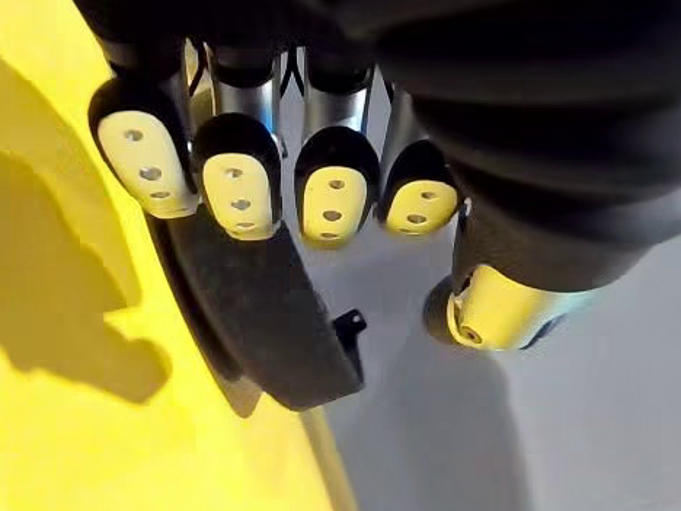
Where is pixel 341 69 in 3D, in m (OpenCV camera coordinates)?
(0.000, -0.042, 0.099)

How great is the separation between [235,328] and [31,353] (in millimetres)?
50

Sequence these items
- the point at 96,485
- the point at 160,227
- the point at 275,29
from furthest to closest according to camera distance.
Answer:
the point at 160,227 → the point at 96,485 → the point at 275,29

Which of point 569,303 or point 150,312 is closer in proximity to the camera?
point 569,303

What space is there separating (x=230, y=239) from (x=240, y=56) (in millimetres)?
42

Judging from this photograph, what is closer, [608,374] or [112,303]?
[112,303]

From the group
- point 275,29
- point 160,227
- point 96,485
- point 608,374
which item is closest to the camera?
point 275,29

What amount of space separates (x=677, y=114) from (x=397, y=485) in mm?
791

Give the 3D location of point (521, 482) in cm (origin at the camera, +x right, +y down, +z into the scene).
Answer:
(30.2, 38.2, 72.9)

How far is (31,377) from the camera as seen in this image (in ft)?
0.27

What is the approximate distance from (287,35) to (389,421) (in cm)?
74.4

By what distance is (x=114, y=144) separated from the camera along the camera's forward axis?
0.08 metres

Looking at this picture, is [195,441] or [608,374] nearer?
[195,441]

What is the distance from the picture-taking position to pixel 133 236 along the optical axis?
126mm

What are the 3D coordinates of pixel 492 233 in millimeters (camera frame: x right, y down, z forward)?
(25, -3, 71)

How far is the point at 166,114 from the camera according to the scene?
0.267 feet

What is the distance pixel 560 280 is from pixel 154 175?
8.0cm

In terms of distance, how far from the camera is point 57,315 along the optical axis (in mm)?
92

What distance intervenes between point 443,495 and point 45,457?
30.52 inches

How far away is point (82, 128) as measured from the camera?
0.18 m

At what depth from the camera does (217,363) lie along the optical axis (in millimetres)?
137

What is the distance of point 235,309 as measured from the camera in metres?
0.13

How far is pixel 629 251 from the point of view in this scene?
6.9 cm
